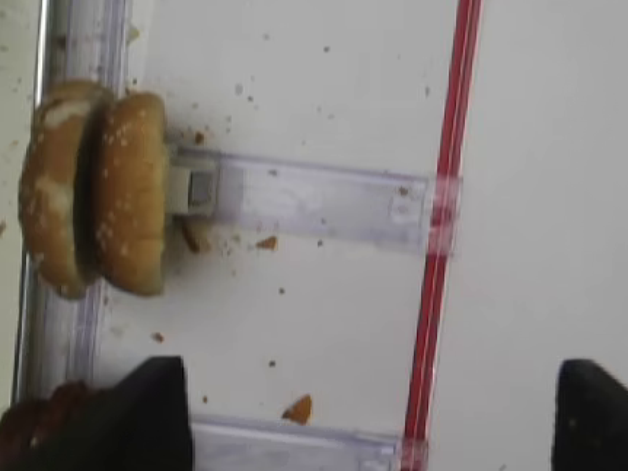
Prompt: Let me know the depth of point (503, 322). (in centimeters) Tell me briefly.
Response: 33.8 centimetres or so.

Prompt: Let me know the depth of point (531, 169). (in centimeters) Tell me briefly.
Response: 32.9 centimetres or so.

Prompt: Let me know the depth of point (187, 328). (in centimeters) Tell me briefly.
Response: 35.5 centimetres or so.

Prompt: Let me know the depth of point (223, 124). (in centimeters) Tell me briefly.
Response: 34.2 centimetres or so.

Prompt: Let me know the depth of point (611, 425). (in centimeters) Tell me briefly.
Response: 9.3 centimetres or so.

Prompt: Let me know the depth of point (570, 127). (in centimeters) Tell me briefly.
Response: 32.5 centimetres or so.

Prompt: At what distance from the camera does point (525, 159) appear, in centimeters? Tell me briefly.
Response: Around 32.9 centimetres.

Prompt: how far is point (187, 328) from point (570, 127) in real life
(in centimeters) Tell me briefly.
Response: Roughly 20.7 centimetres in a straight line.

